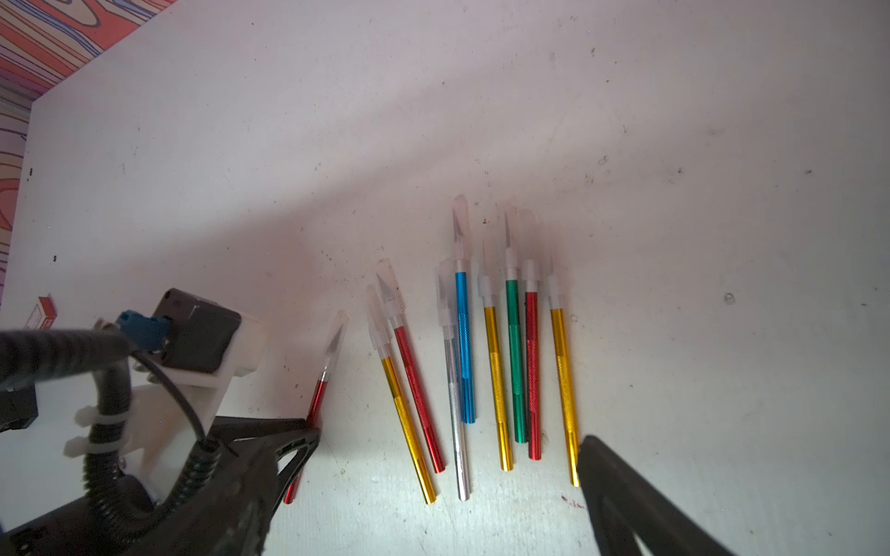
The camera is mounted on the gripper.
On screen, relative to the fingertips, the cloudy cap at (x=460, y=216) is higher.
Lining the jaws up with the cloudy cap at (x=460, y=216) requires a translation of 2 cm right and 2 cm up.
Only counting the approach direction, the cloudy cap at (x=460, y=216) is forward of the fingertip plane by 16 cm.
